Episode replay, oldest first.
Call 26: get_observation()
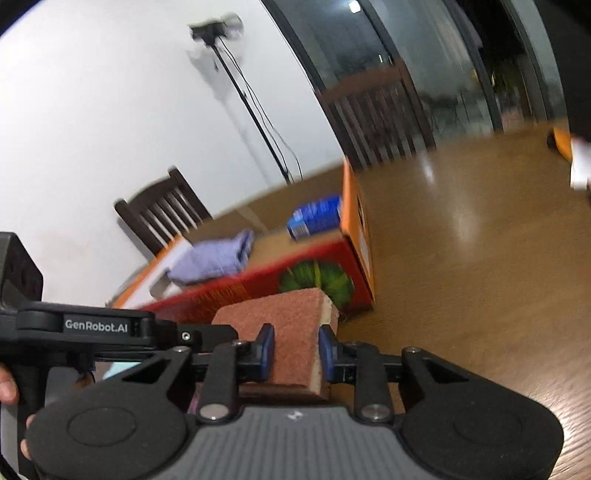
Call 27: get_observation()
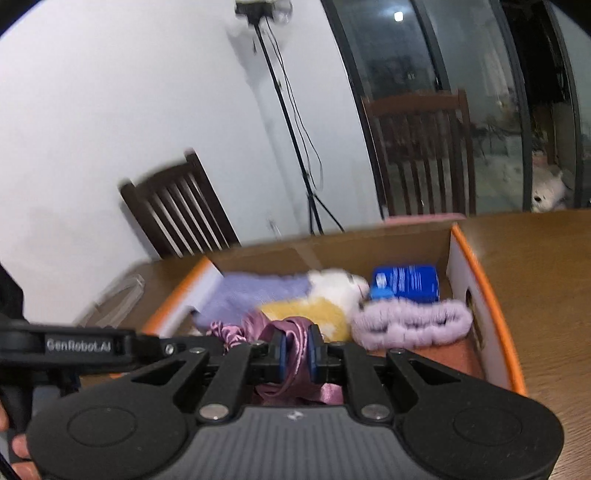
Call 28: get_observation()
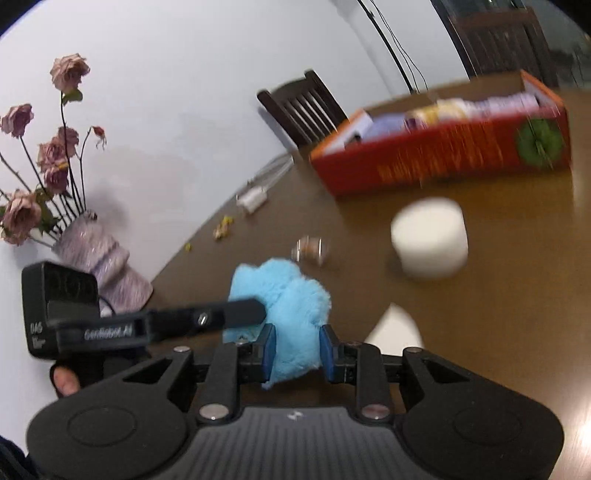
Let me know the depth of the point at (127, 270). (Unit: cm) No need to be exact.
roughly 51cm

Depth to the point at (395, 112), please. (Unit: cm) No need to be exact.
roughly 42cm

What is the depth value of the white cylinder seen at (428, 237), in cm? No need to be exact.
roughly 18cm

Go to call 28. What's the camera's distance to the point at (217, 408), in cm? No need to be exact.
roughly 6cm

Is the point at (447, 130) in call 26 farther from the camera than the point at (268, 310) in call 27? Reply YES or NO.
YES

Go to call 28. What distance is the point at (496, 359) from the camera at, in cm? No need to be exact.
roughly 12cm

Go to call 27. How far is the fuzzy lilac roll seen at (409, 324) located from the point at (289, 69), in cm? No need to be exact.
roughly 170cm

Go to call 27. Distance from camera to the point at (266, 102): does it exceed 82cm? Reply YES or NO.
YES

